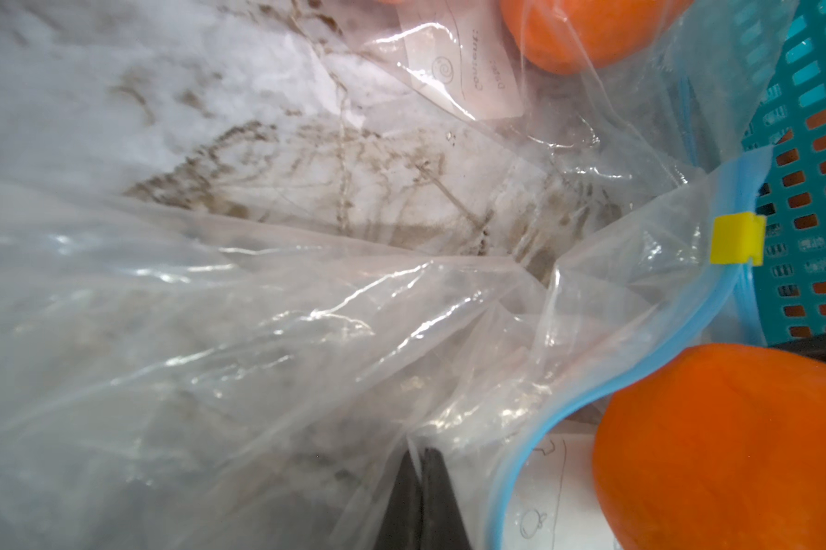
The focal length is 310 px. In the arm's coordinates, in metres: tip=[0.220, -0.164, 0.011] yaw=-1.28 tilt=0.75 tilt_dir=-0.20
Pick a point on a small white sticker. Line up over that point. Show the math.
Small white sticker: at (459, 64)
Where the gripper would land: (423, 465)
Gap right in the image ~ 0.015 m
Gap up in the image ~ 0.138 m
Image right, in the arm's axes = (cos(yaw), sin(yaw)) = (cos(-1.28), sin(-1.28)) = (0.287, -0.958)
Image up, in the arm's axes = (-sin(yaw), cos(yaw)) = (0.958, 0.287)
Move = gap right * image right + gap up * image up = 0.015 * (0.287, -0.958) + 0.138 * (0.958, 0.287) = (0.137, 0.025) m
Goal = tip + move = (0.220, -0.164) + (0.137, 0.025) = (0.357, -0.139) m
Length of the move = sqrt(0.137**2 + 0.025**2) = 0.139 m
Lined up before the move (within 0.02 m)? 0.139 >= 0.02, so no
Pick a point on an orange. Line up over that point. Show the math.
Orange: at (734, 447)
Where the gripper would land: (423, 465)
Gap right in the image ~ 0.070 m
Gap up in the image ~ 0.009 m
Image right, in the arm's axes = (cos(yaw), sin(yaw)) = (cos(-1.28), sin(-1.28)) = (0.287, -0.958)
Image up, in the arm's axes = (-sin(yaw), cos(yaw)) = (0.958, 0.287)
Move = gap right * image right + gap up * image up = 0.070 * (0.287, -0.958) + 0.009 * (0.958, 0.287) = (0.029, -0.064) m
Goal = tip + move = (0.220, -0.164) + (0.029, -0.064) = (0.249, -0.228) m
Length of the move = sqrt(0.029**2 + (-0.064)**2) = 0.070 m
Lined up before the move (within 0.02 m)? 0.070 >= 0.02, so no
